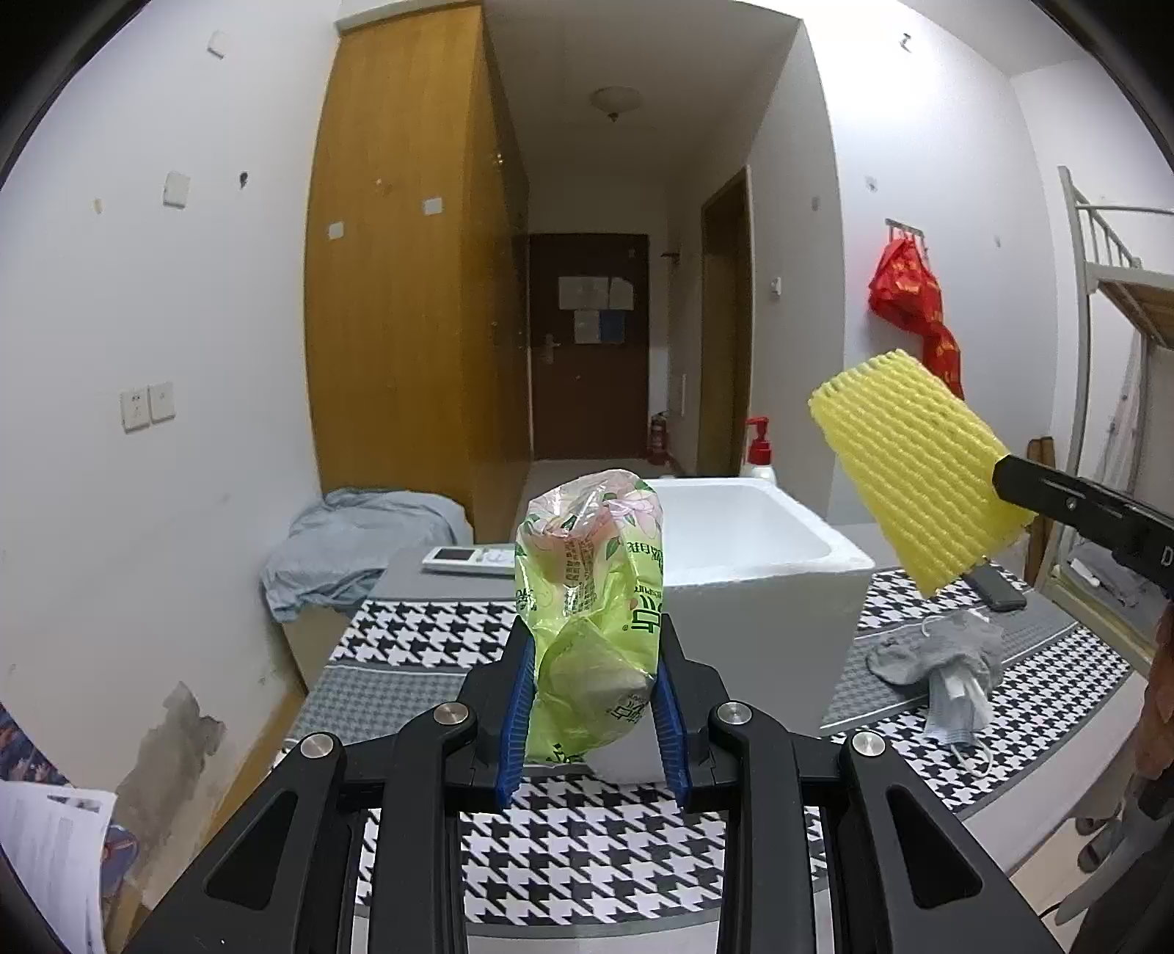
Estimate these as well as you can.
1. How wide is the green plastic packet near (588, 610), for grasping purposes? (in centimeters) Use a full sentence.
The true width of the green plastic packet near (588, 610) is 4 cm.
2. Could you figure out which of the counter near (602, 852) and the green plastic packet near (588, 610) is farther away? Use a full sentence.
Of the counter near (602, 852) and the green plastic packet near (588, 610), the more remote from the camera is the counter.
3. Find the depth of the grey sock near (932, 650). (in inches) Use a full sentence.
Along the camera's viewing axis, the grey sock near (932, 650) is 12 in out.
